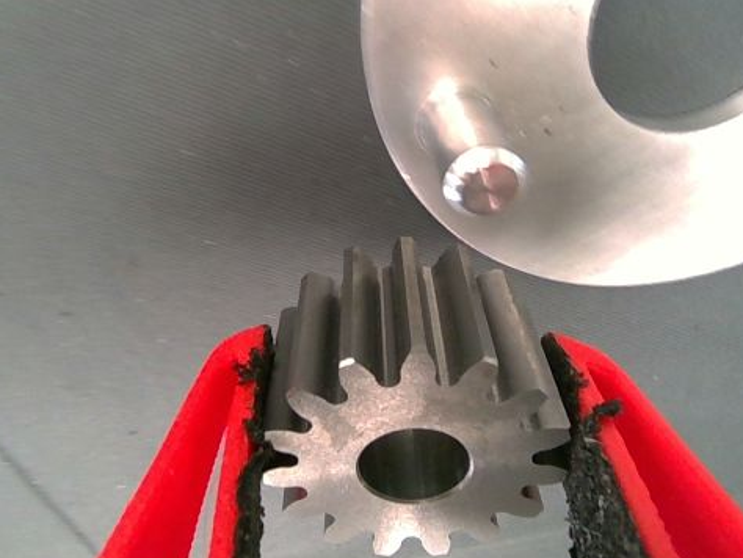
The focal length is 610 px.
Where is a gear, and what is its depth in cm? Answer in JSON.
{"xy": [413, 406], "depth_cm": 7.6}
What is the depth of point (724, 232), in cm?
14.4
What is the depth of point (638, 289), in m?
0.162
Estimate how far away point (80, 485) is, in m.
0.194
